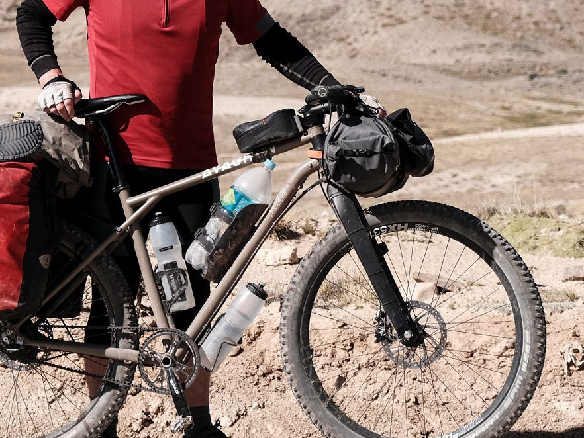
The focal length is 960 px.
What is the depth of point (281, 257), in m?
7.305
